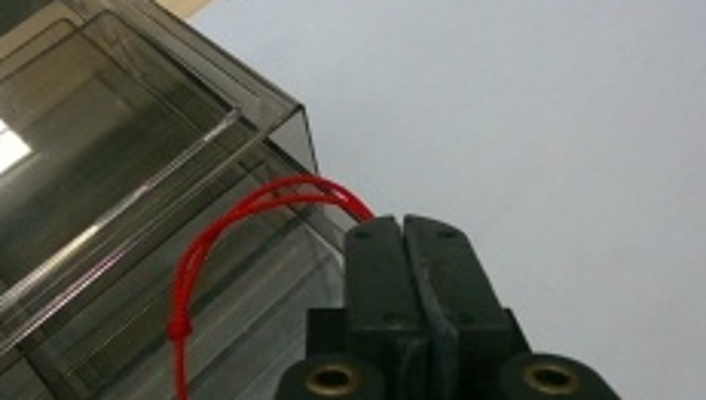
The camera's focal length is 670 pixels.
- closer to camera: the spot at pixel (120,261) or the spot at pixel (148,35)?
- the spot at pixel (120,261)
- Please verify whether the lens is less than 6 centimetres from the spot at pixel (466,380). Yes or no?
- no
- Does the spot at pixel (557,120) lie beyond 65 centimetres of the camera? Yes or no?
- no
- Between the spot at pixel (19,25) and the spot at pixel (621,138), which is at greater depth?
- the spot at pixel (621,138)
